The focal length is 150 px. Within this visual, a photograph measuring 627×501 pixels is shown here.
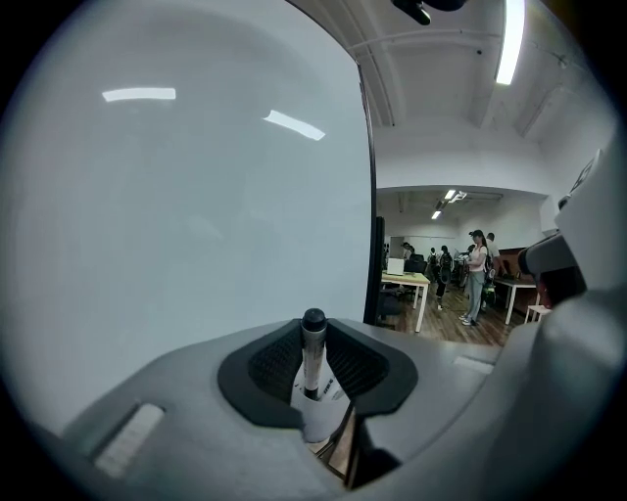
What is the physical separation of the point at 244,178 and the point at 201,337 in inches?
5.27

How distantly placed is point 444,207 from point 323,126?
209.15 inches

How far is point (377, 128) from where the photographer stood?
228.6 cm

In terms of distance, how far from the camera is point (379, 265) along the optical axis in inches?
11.56

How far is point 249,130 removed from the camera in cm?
10.8

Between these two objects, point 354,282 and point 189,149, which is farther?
point 354,282

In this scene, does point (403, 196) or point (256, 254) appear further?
point (403, 196)

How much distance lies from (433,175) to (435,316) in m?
2.515

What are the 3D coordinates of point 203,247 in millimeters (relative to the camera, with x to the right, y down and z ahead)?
(-79, -1, 93)

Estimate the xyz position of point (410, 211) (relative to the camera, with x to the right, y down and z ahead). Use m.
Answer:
(3.256, -1.193, 4.264)

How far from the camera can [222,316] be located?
103mm

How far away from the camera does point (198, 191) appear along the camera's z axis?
0.287 ft

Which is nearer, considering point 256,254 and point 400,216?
point 256,254

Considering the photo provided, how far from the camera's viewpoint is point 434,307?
2624 millimetres

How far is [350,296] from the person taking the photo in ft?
0.779

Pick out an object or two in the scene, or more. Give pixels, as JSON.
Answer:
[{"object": "marker", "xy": [313, 354]}]

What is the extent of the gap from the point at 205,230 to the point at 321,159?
16.2 cm

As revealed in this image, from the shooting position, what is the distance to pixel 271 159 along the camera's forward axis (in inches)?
5.03
